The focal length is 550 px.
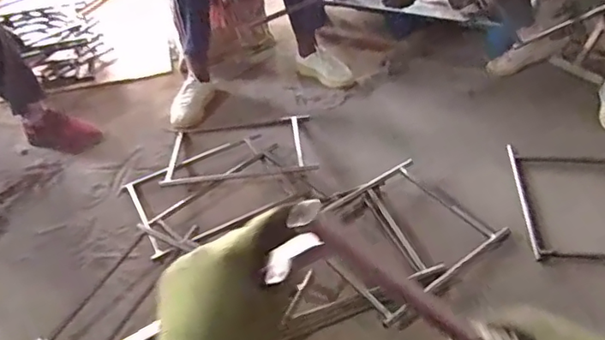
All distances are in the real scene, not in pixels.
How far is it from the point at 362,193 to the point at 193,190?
468 millimetres

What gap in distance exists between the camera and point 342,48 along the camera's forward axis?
7.628 feet

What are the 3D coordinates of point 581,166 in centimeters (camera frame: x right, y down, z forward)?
(79.7, -1.0, 153.7)

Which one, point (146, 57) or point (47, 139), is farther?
point (146, 57)

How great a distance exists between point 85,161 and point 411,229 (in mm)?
999

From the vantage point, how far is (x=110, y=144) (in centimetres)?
174.4

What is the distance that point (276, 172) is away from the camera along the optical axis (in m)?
1.551

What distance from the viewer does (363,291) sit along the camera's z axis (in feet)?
4.036

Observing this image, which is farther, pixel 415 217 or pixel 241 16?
pixel 241 16

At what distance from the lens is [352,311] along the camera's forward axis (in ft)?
3.947

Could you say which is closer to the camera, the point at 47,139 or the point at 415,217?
the point at 415,217

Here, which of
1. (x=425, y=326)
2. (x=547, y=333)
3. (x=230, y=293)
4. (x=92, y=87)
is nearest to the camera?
(x=230, y=293)

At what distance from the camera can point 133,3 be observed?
2.162 m

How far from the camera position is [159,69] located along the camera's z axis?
2.287m

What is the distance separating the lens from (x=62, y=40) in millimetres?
2065

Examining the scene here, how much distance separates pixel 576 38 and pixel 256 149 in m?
1.247

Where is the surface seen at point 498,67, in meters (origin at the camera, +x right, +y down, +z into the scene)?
(0.701, -0.368, 1.933)

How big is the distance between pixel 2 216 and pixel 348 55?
4.714 feet

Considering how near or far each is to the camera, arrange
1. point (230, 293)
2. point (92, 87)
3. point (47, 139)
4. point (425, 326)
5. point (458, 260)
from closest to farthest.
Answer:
point (230, 293) → point (425, 326) → point (458, 260) → point (47, 139) → point (92, 87)

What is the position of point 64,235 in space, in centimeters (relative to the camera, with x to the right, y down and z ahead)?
(-63.2, 17.3, 148.4)

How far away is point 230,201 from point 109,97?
86.3 cm

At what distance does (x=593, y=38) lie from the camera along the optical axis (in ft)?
6.239

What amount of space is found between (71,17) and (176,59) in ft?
1.364
